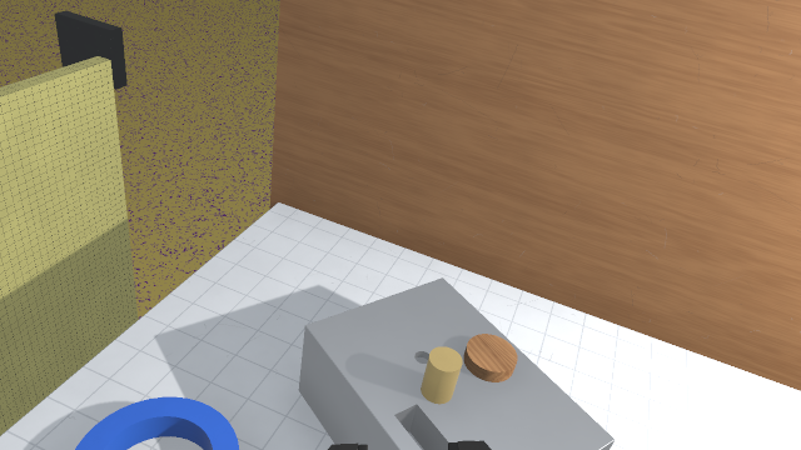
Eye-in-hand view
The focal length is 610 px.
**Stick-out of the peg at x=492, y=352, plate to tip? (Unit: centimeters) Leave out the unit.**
1.1

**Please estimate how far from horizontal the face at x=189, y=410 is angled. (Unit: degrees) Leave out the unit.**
0

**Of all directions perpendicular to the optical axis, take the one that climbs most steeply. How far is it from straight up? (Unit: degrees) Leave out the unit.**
33

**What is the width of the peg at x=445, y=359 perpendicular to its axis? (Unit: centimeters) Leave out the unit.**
2.4

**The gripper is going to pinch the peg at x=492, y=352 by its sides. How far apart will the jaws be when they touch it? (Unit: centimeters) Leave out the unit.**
4.1

